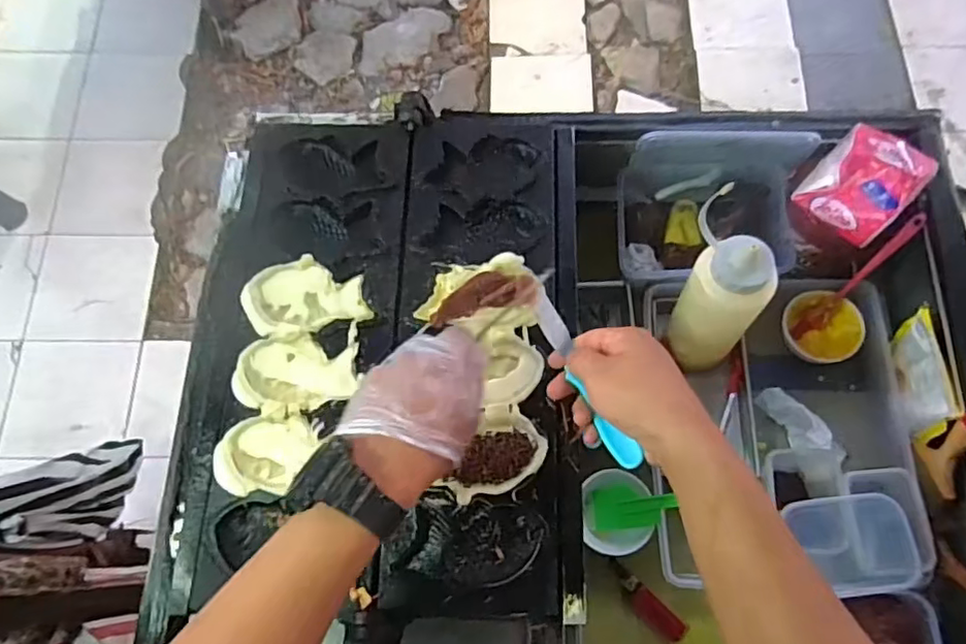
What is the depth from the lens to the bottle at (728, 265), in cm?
66.0
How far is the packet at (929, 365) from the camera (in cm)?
66.8
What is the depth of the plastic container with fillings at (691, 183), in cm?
74.7
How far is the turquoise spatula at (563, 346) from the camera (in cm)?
51.3
